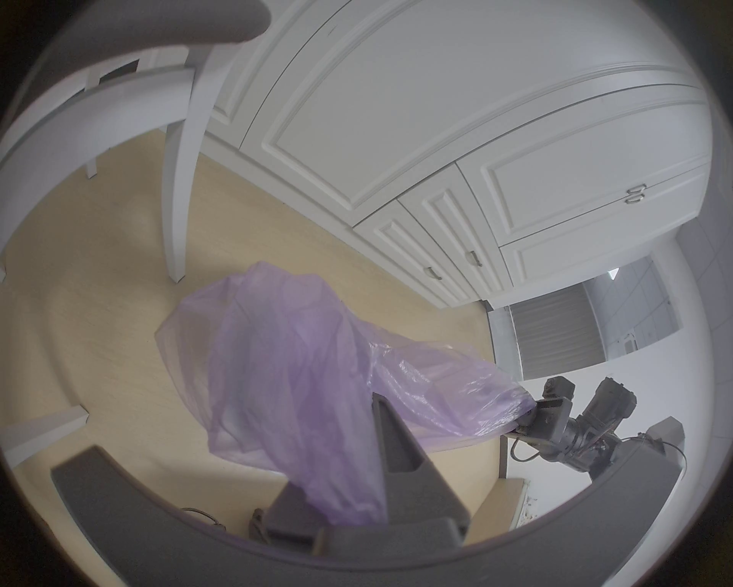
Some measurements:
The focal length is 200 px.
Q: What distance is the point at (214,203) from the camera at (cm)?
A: 39.5
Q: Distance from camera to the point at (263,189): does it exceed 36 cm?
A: yes
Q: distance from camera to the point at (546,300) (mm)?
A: 4608
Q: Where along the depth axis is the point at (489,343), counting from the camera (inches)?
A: 81.1
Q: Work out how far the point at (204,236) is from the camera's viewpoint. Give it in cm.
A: 36.4
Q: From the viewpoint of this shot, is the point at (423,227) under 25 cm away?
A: no
